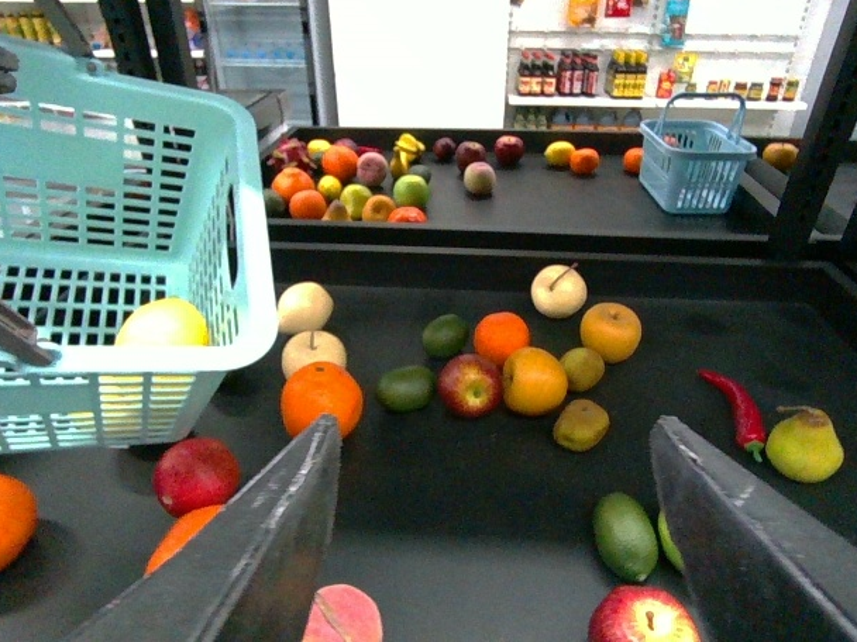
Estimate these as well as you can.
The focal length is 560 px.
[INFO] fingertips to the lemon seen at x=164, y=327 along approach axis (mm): 293
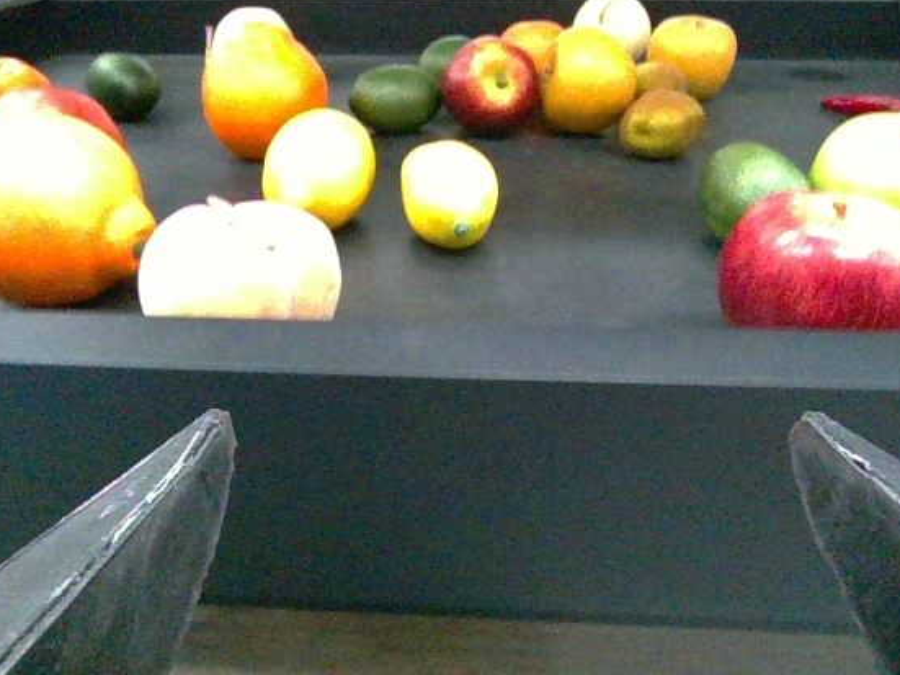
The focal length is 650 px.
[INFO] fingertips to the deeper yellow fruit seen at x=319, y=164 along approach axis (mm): 285
